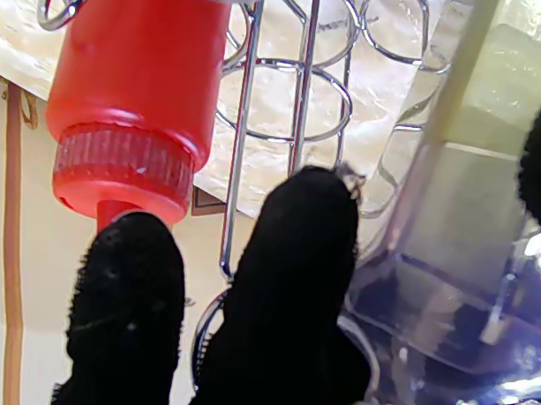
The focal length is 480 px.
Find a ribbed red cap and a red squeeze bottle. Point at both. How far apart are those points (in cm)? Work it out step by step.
Ribbed red cap: pixel (123, 165), depth ≈ 12.5 cm
Red squeeze bottle: pixel (135, 90), depth ≈ 12.5 cm
Gap in the image plane ≈ 2.0 cm
Depth gap = 12.5 - 12.5 = 0.0 cm
Straight-line distance = √(gap in the image plane² + depth gap²) = √(2.0² + 0.0²) = 2.0 cm
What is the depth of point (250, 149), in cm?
41.4
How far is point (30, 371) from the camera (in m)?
0.334
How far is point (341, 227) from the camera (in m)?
0.090
